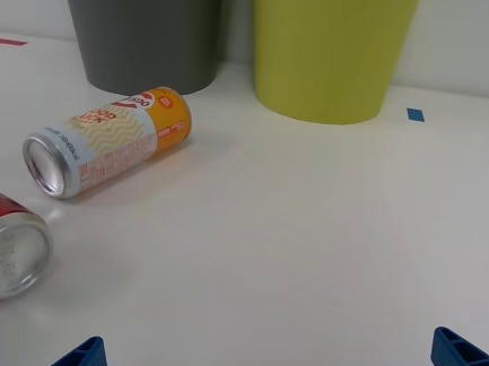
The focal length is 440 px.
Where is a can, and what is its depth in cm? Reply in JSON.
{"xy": [90, 149], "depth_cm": 32.0}
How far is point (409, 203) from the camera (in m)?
0.377
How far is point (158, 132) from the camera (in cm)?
37.1
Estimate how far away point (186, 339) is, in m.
0.243
